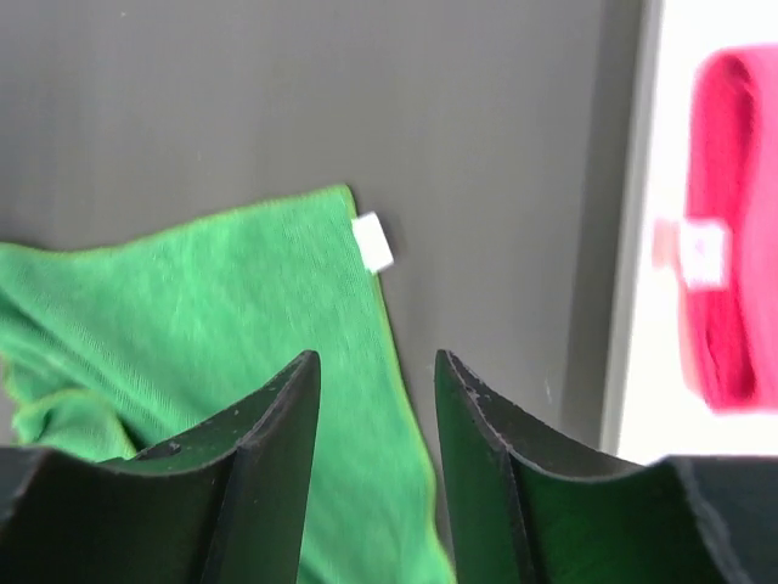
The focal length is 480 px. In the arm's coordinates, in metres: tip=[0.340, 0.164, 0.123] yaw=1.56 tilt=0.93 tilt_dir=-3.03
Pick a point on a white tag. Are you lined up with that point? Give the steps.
White tag: at (368, 234)
Where the gripper would land if lowered straight down: (413, 343)
Gap right in the image ~ -0.022 m
Gap up in the image ~ 0.058 m
Image right, in the arm's axes = (cos(yaw), sin(yaw)) = (cos(1.56), sin(1.56)) = (0.011, 1.000)
Image up, in the arm's axes = (-sin(yaw), cos(yaw)) = (-1.000, 0.011)
Move = gap right * image right + gap up * image up = -0.022 * (0.011, 1.000) + 0.058 * (-1.000, 0.011) = (-0.058, -0.021) m
Target = tip + move = (0.340, 0.164) + (-0.058, -0.021) = (0.282, 0.143) m
Distance to move = sqrt((-0.058)**2 + (-0.021)**2) = 0.062 m
Lined up (within 0.02 m)? 0.062 >= 0.02, so no
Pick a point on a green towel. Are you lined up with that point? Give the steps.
Green towel: at (134, 340)
Where the gripper would land if lowered straight down: (413, 343)
Gap right in the image ~ -0.164 m
Gap up in the image ~ 0.000 m
Image right, in the arm's axes = (cos(yaw), sin(yaw)) = (cos(1.56), sin(1.56)) = (0.011, 1.000)
Image up, in the arm's axes = (-sin(yaw), cos(yaw)) = (-1.000, 0.011)
Move = gap right * image right + gap up * image up = -0.164 * (0.011, 1.000) + 0.000 * (-1.000, 0.011) = (-0.002, -0.164) m
Target = tip + move = (0.340, 0.164) + (-0.002, -0.164) = (0.338, 0.000) m
Distance to move = sqrt((-0.002)**2 + (-0.164)**2) = 0.164 m
Lined up (within 0.02 m)? 0.164 >= 0.02, so no
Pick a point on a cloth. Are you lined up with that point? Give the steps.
Cloth: at (733, 170)
Where the gripper would land if lowered straight down: (413, 343)
Gap right in the image ~ 0.137 m
Gap up in the image ~ 0.074 m
Image right, in the arm's axes = (cos(yaw), sin(yaw)) = (cos(1.56), sin(1.56)) = (0.011, 1.000)
Image up, in the arm's axes = (-sin(yaw), cos(yaw)) = (-1.000, 0.011)
Move = gap right * image right + gap up * image up = 0.137 * (0.011, 1.000) + 0.074 * (-1.000, 0.011) = (-0.072, 0.138) m
Target = tip + move = (0.340, 0.164) + (-0.072, 0.138) = (0.268, 0.302) m
Distance to move = sqrt((-0.072)**2 + 0.138**2) = 0.156 m
Lined up (within 0.02 m)? 0.156 >= 0.02, so no
